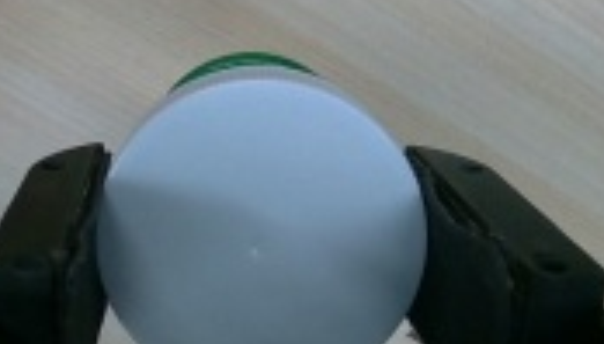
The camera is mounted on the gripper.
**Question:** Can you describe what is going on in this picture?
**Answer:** A black two-jawed gripper is positioned around an object with a round, pale top, with one jaw on each side. A bit of green shows behind the object's upper edge. The surface beneath is light and looks like wood grain.

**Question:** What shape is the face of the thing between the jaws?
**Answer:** It is round, like a flat disc.

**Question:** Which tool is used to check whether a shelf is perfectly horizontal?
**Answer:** A spirit level

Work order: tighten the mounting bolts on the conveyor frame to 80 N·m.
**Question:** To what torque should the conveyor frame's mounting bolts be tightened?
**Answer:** 80 N·m

**Question:** Depth estimate for the spot at (112, 39), please. Answer in centimeters. Number only.
**Answer:** 19.2

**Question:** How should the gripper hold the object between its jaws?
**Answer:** It should squeeze evenly from both sides, firmly enough to stop slipping but gently enough not to crush it.

